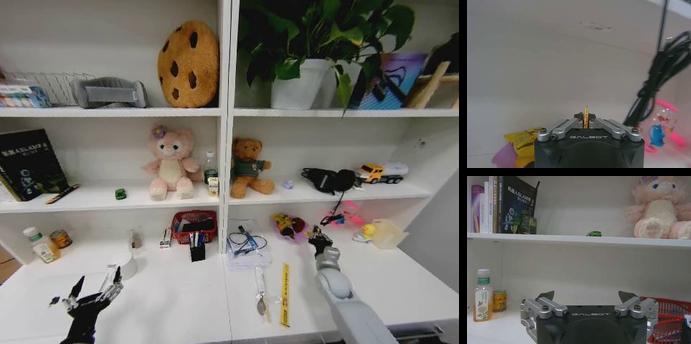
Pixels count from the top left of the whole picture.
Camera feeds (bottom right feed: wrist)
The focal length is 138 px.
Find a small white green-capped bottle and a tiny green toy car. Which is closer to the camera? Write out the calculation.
Small white green-capped bottle: pixel (482, 295), depth ~ 52.8 cm
Tiny green toy car: pixel (593, 233), depth ~ 44.9 cm
Comparison: 44.9 < 52.8
Answer: tiny green toy car
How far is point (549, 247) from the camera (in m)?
0.698
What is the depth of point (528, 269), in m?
0.732
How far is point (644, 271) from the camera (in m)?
0.606
